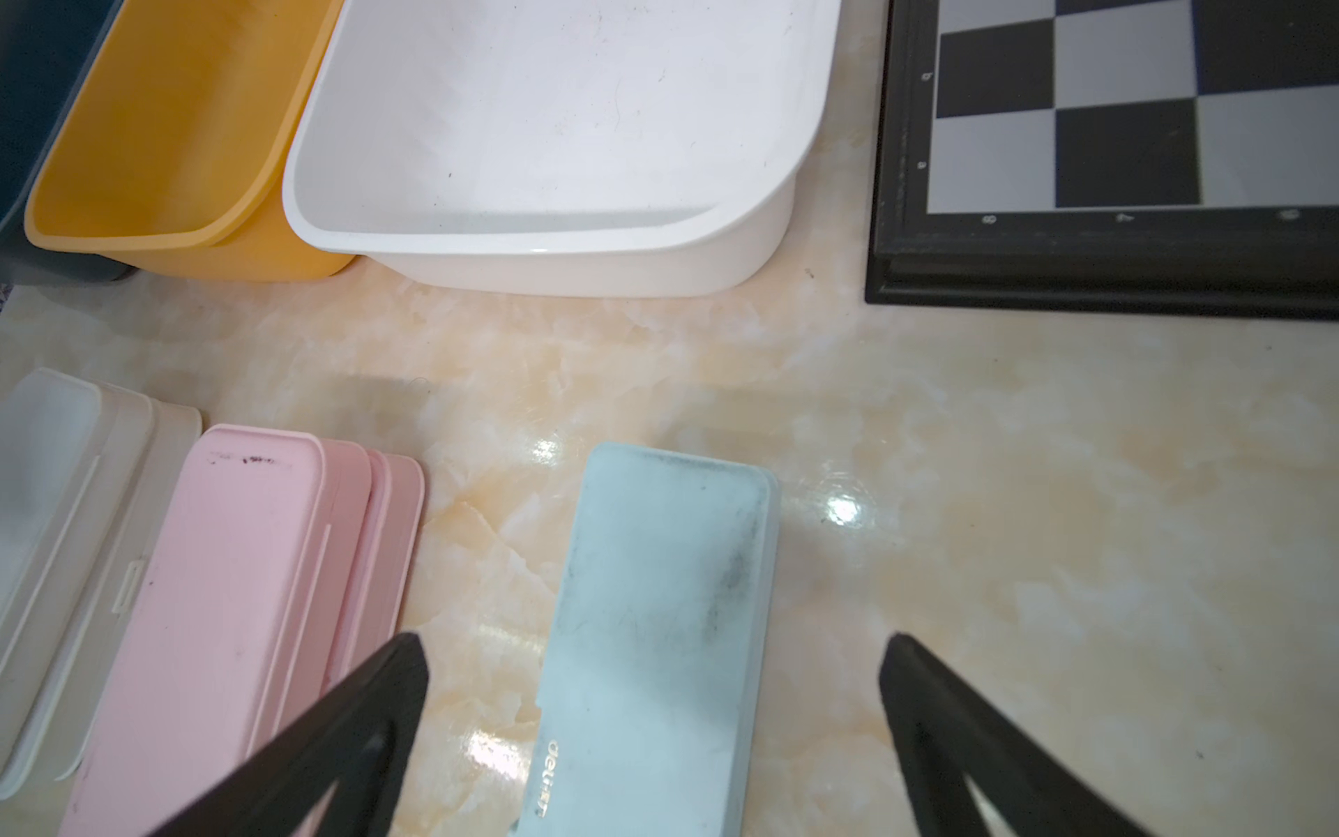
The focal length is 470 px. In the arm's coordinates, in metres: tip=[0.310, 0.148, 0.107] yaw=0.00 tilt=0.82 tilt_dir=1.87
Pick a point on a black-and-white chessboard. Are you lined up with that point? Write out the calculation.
Black-and-white chessboard: at (1100, 146)
Where the gripper would land if lowered vertically: (705, 638)
Offset right in the image ≈ 0.130 m
Offset up in the image ≈ 0.140 m
Image right, in the arm's axes = (cos(yaw), sin(yaw)) = (cos(0.00), sin(0.00)) = (1.000, 0.000)
Image up, in the arm's axes = (-sin(yaw), cos(yaw)) = (0.000, 1.000)
Move = offset right × image right + offset up × image up = 0.130 × (1.000, 0.000) + 0.140 × (0.000, 1.000) = (0.130, 0.140) m
Goal = tip + move = (0.310, 0.148) + (0.130, 0.140) = (0.440, 0.288) m
Distance to move = √(0.130² + 0.140²) = 0.191 m
Lined up (within 0.02 m)? 0.191 ≥ 0.02, so no
